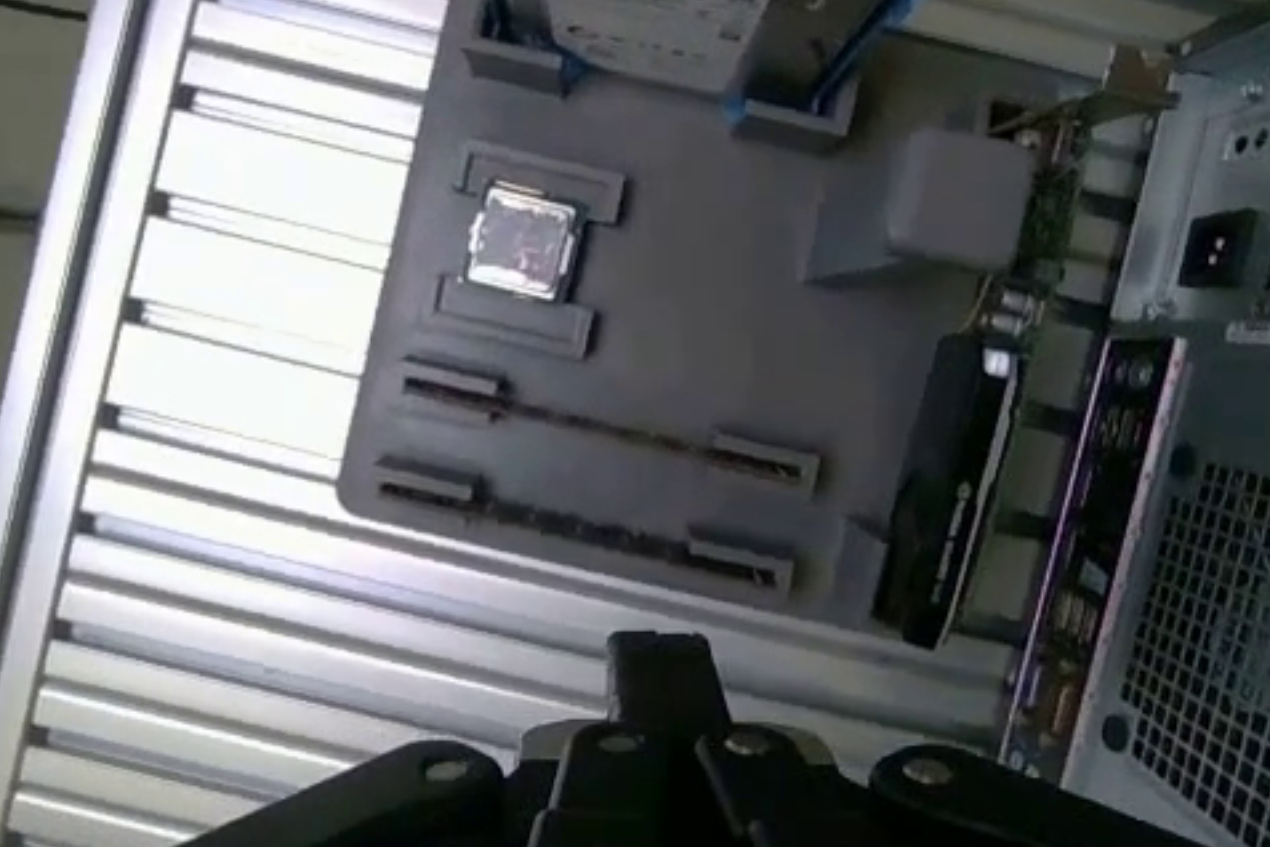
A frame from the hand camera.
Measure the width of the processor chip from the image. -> 35 mm
